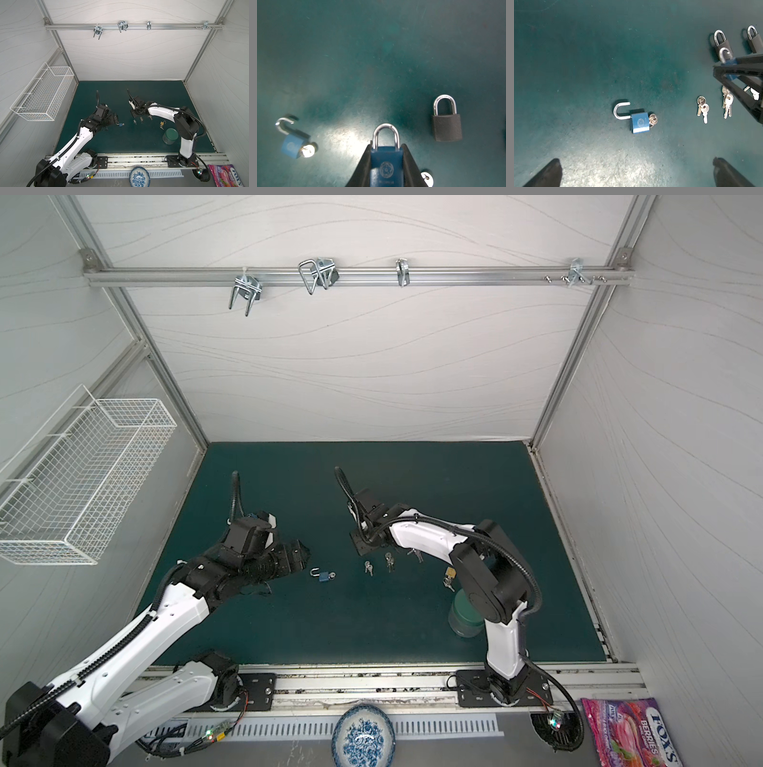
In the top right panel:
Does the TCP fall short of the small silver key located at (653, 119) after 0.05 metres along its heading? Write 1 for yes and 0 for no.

1

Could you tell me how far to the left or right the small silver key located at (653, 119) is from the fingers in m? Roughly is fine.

0.03 metres to the right, approximately.

